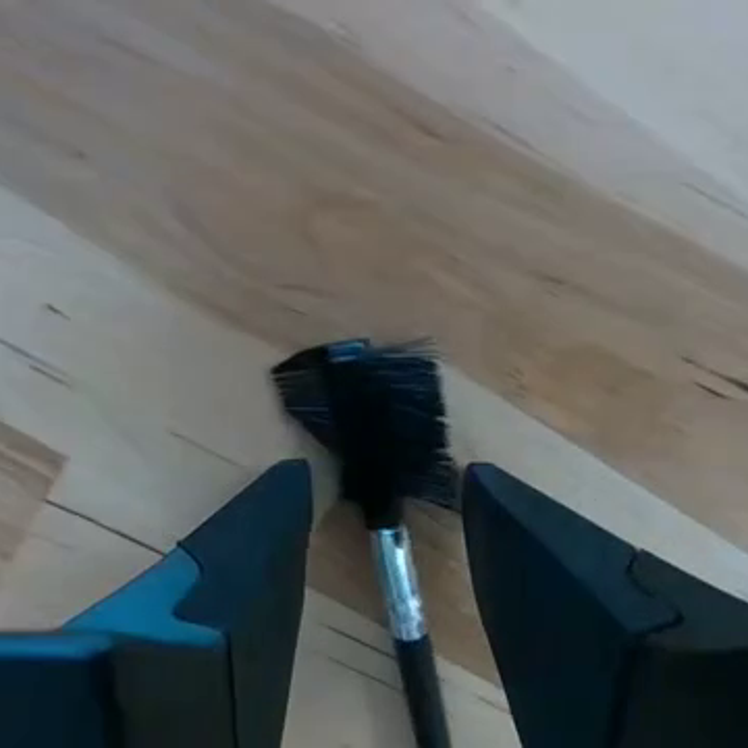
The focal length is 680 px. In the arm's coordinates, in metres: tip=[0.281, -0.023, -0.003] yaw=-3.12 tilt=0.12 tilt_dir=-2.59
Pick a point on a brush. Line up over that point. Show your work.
Brush: at (358, 387)
Going straight down, the gripper lands at: (394, 497)
Error right in the picture ≈ -0.007 m
Error up in the picture ≈ 0.019 m
Picture right, in the arm's axes = (cos(yaw), sin(yaw)) = (cos(-3.12), sin(-3.12)) = (-1.000, -0.022)
Picture up, in the arm's axes = (-sin(yaw), cos(yaw)) = (0.022, -1.000)
Move = error right * picture right + error up * picture up = -0.007 * (-1.000, -0.022) + 0.019 * (0.022, -1.000) = (0.007, -0.019) m
New position = tip + move = (0.281, -0.023) + (0.007, -0.019) = (0.288, -0.042) m
Length of the move = sqrt(0.007^2 + (-0.019)^2) = 0.02025 m
Lined up before moving (within 0.02 m)? 0.02025 >= 0.02, so no
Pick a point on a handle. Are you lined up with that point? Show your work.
Handle: at (414, 651)
Going straight down, the gripper lands at: (394, 497)
Error right in the picture ≈ 0.003 m
Error up in the picture ≈ -0.027 m
Picture right, in the arm's axes = (cos(yaw), sin(yaw)) = (cos(-3.12), sin(-3.12)) = (-1.000, -0.022)
Picture up, in the arm's axes = (-sin(yaw), cos(yaw)) = (0.022, -1.000)
Move = error right * picture right + error up * picture up = 0.003 * (-1.000, -0.022) + (-0.027) * (0.022, -1.000) = (-0.004, 0.027) m
New position = tip + move = (0.281, -0.023) + (-0.004, 0.027) = (0.277, 0.004) m
Length of the move = sqrt((-0.004)^2 + 0.027^2) = 0.027 m
Lined up (within 0.02 m)? 0.027 >= 0.02, so no
